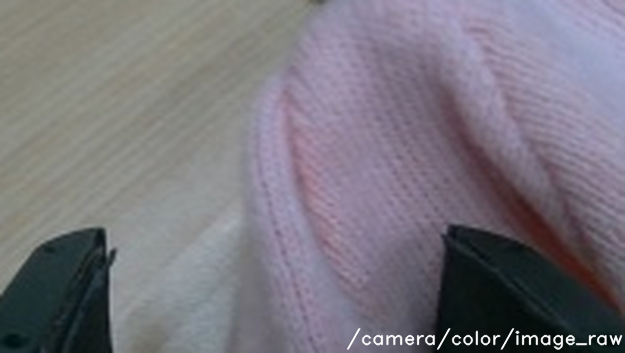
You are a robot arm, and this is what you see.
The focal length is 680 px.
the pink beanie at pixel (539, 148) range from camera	106 mm.
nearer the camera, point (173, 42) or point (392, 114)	Point (392, 114).
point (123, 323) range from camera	127 mm.
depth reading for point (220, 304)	131 mm.
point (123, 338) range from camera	126 mm.
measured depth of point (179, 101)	146 mm.
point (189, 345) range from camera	128 mm.
